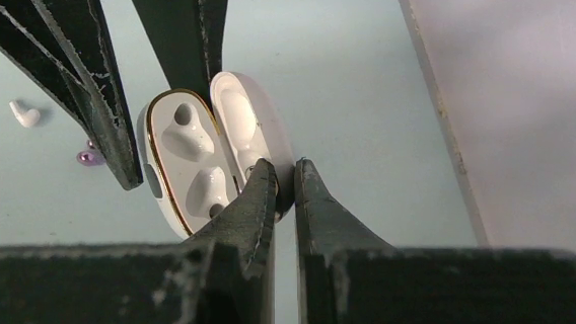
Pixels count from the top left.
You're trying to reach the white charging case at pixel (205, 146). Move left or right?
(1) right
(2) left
2

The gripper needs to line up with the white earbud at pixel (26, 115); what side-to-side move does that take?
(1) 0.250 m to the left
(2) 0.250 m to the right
1

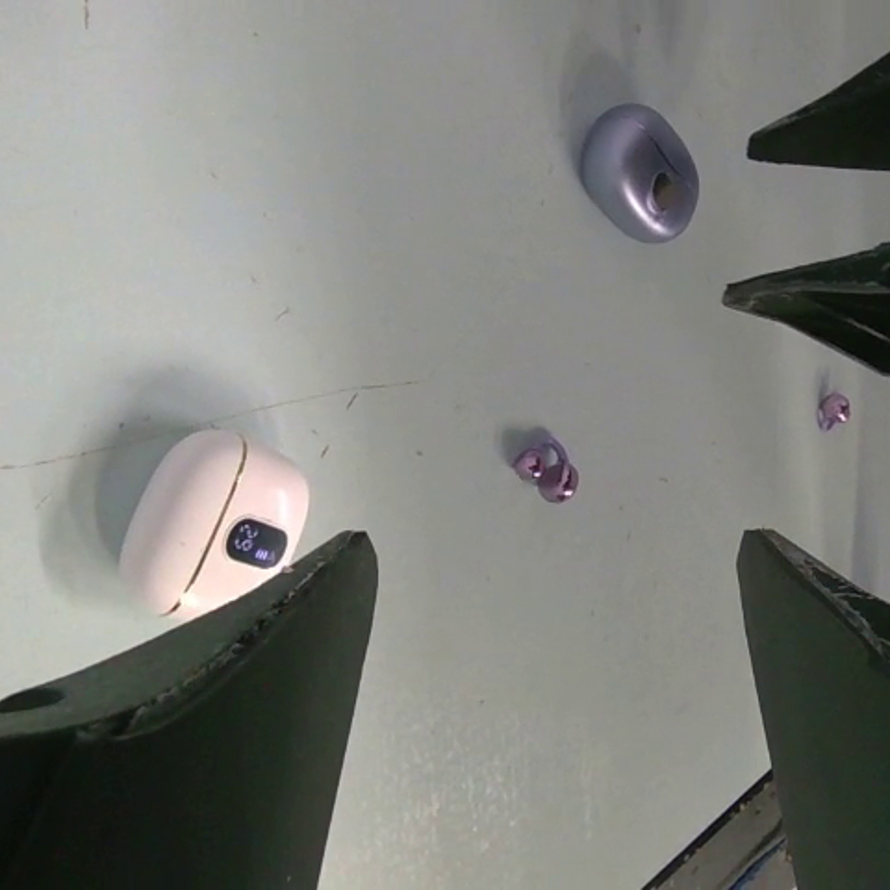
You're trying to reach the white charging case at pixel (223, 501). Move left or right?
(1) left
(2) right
1

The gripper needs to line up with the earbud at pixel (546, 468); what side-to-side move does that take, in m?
0.006 m to the left

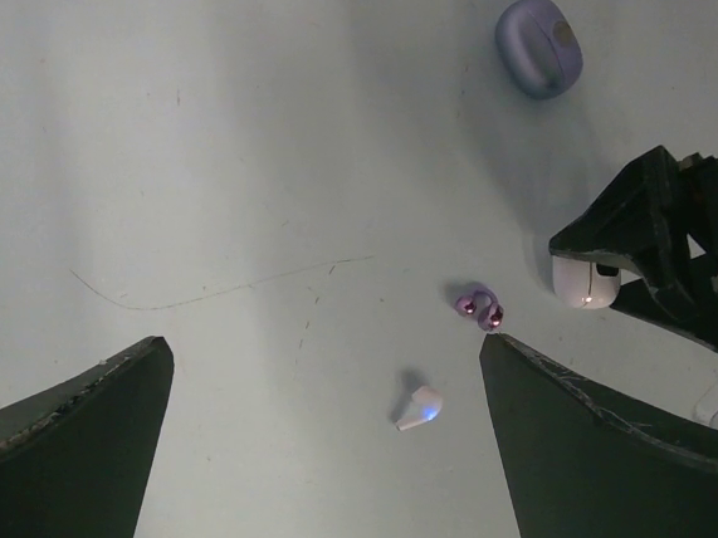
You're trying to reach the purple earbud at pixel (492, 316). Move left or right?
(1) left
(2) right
2

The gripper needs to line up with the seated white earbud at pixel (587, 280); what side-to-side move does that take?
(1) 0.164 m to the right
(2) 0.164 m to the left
1

